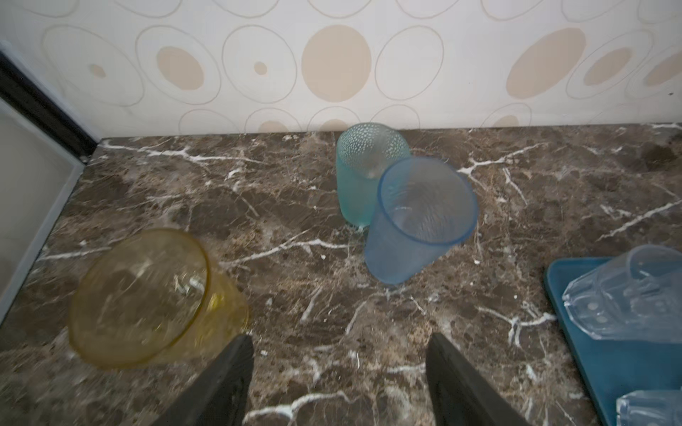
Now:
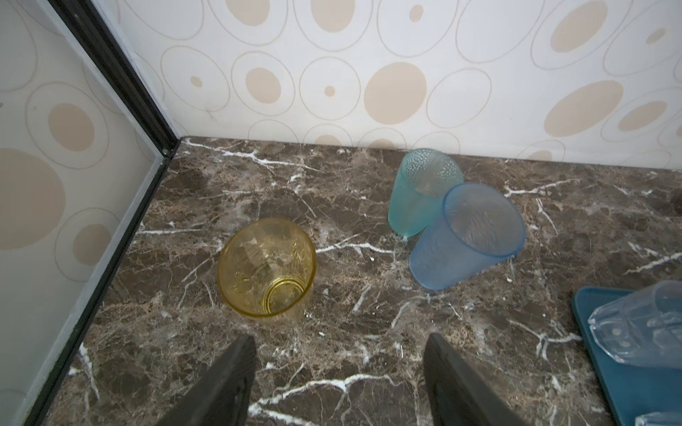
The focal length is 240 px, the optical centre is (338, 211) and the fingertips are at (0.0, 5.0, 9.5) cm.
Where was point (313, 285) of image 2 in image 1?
[252, 297]
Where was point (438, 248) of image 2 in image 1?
[382, 239]
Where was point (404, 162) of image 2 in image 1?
[342, 141]
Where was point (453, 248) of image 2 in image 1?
[393, 238]
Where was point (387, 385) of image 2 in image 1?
[341, 403]
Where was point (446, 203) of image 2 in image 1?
[385, 185]
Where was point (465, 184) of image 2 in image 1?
[407, 160]
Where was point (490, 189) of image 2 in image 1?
[438, 163]
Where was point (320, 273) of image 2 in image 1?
[263, 280]
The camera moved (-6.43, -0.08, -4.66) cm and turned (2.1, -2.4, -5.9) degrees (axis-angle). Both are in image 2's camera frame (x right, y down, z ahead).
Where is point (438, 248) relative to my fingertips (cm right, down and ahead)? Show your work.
Same point in image 1: (382, 239)
Lens distortion: small
With the camera's turn undone = (382, 239) rotated by (-2.1, 2.4, 5.9) degrees = (389, 253)
Shift in x = 389 - 438 = -49 px
Pixels from centre = 389 - 338 = 51 px
Depth = (focal length * move right - pixels from centre * move ahead) / shift = (240 * (-6.43) - 51 * (-4.66)) / (-49) = (-1543.2 - (-237.66)) / (-49) = -1305.54 / (-49) = 26.6 cm
Right of the camera ≈ 11.1 cm
Down from the camera ≈ 3.8 cm
From the fingertips = (right, down, depth) - fingertips = (11.1, 3.8, 26.6) - (0.0, 5.0, 9.5) = (11.1, -1.2, 17.1) cm
Is that point where the fingertips would close? no
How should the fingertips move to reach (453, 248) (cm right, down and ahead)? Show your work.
Same point in image 1: (393, 238)
Lens distortion: small
With the camera's turn undone = (393, 238) rotated by (-2.1, 2.4, 5.9) degrees = (400, 253)
Shift in x = 400 - 453 = -53 px
Pixels from centre = 400 - 338 = 62 px
Depth = (focal length * move right - pixels from centre * move ahead) / shift = (240 * (-6.43) - 62 * (-4.66)) / (-53) = (-1543.2 - (-288.92)) / (-53) = -1254.28 / (-53) = 23.7 cm
Right of the camera ≈ 11.4 cm
Down from the camera ≈ 3.4 cm
From the fingertips = (right, down, depth) - fingertips = (11.4, 3.4, 23.7) - (0.0, 5.0, 9.5) = (11.4, -1.6, 14.2) cm
Is that point where the fingertips would close? no
